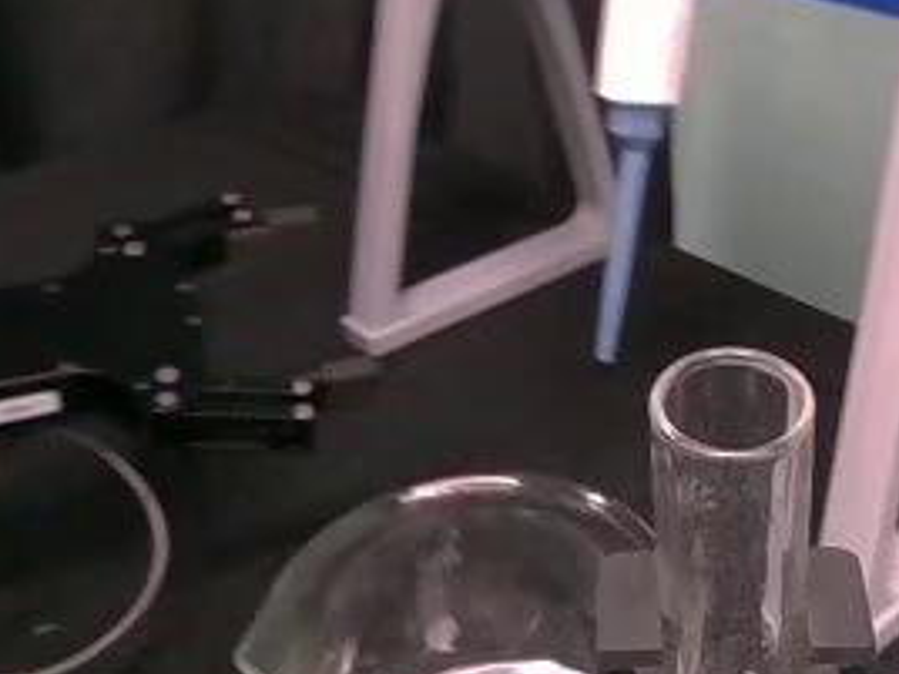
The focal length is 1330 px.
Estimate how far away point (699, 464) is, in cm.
13.3
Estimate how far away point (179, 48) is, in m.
0.898
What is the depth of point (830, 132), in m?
1.026
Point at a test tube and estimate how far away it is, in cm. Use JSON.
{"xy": [732, 407], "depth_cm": 14.2}
